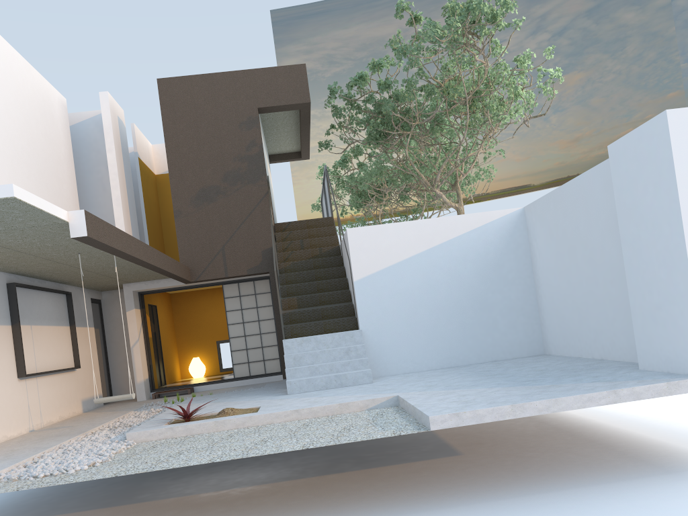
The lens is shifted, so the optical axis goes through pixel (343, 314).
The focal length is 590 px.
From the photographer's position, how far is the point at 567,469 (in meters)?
5.41

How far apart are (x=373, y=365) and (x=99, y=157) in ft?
23.8

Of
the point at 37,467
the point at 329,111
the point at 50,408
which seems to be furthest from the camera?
the point at 329,111

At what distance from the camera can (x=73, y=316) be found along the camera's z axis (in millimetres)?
9881

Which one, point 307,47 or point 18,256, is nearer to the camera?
point 18,256

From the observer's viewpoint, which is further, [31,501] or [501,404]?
[31,501]

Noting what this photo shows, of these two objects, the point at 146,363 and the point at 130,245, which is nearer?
the point at 130,245

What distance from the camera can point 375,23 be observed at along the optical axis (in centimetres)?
2296

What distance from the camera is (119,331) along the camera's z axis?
11.7 meters

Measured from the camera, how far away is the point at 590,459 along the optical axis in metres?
5.64

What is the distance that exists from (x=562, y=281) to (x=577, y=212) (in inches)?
41.2

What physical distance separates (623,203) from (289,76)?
721cm

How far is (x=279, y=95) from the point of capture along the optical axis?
11.0 m

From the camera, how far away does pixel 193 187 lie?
10.8 metres

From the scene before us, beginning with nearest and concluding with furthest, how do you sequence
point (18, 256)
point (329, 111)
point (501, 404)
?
1. point (501, 404)
2. point (18, 256)
3. point (329, 111)

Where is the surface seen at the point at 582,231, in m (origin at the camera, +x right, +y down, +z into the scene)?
(2.92, -1.01, 7.26)

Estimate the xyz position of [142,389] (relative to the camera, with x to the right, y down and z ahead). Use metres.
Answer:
(-3.71, 1.39, 10.94)

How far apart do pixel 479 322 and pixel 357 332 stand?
1.86 meters

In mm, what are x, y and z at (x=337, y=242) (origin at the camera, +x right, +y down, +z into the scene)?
(-115, -1285, 10704)

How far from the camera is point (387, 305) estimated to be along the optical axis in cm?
880

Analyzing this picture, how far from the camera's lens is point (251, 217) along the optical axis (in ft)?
35.6

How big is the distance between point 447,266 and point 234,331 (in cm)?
467

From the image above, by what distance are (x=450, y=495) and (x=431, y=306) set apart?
413 centimetres
